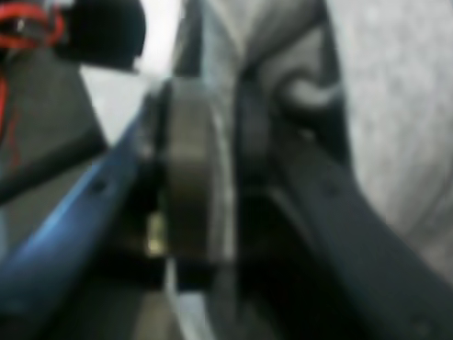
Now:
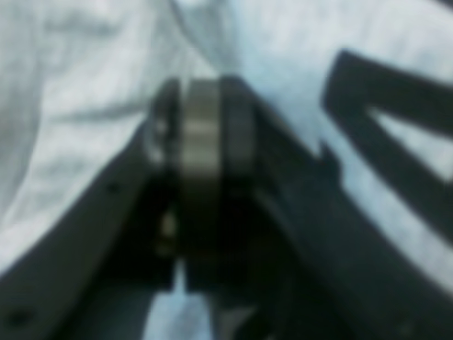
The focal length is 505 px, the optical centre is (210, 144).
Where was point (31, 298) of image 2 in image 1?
on the gripper
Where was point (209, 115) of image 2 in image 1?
moved
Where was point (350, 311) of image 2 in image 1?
on the gripper
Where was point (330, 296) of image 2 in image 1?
on the gripper
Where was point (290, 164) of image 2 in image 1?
on the gripper
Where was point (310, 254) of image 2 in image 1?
on the gripper
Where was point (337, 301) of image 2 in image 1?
on the gripper
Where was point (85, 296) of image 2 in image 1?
on the gripper
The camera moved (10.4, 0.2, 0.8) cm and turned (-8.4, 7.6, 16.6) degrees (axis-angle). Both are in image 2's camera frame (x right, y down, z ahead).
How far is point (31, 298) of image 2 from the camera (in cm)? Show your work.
Same point in image 1: it moves with the camera, so can't triangulate
Depth ≈ 6.1 cm
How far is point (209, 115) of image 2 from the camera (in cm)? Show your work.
Same point in image 1: it moved, so can't triangulate
Depth ≈ 9.6 cm
